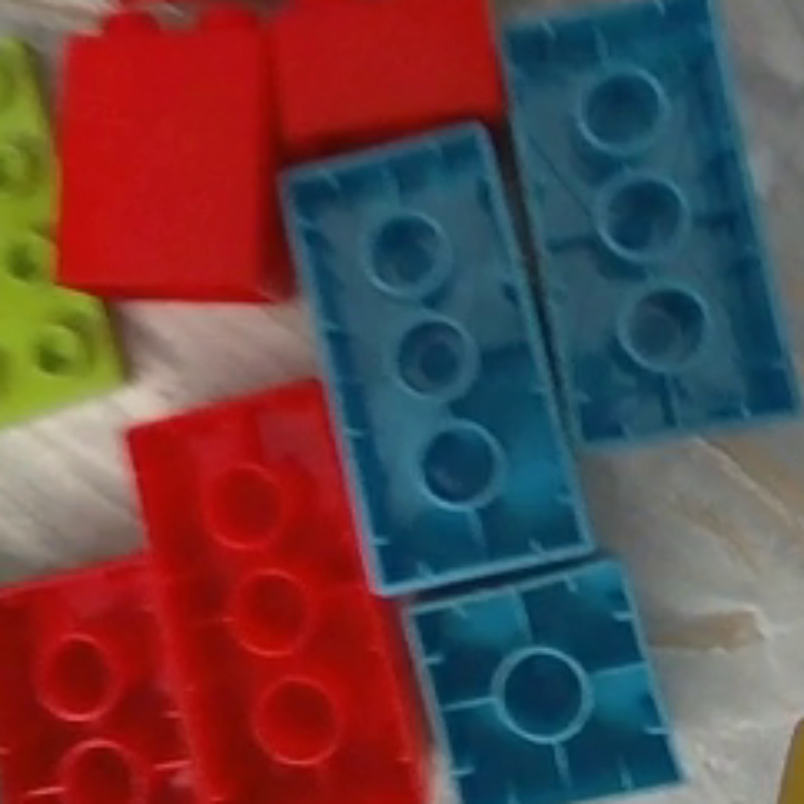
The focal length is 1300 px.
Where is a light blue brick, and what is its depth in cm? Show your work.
Location: (669, 327)
Edge pixels: (598, 7), (689, 433)
Size in the image = √((689 − 598)² + (433 − 7)²) = 436 px
True size ≈ 6.3 cm
Distance from the camera = focal length × true size ÷ size in the image = 1300 × 6.3 ÷ 436 = 18.8 cm
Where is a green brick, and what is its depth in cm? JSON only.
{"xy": [24, 347], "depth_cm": 21.3}
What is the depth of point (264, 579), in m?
0.193
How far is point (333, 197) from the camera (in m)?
0.195
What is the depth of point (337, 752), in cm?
18.9
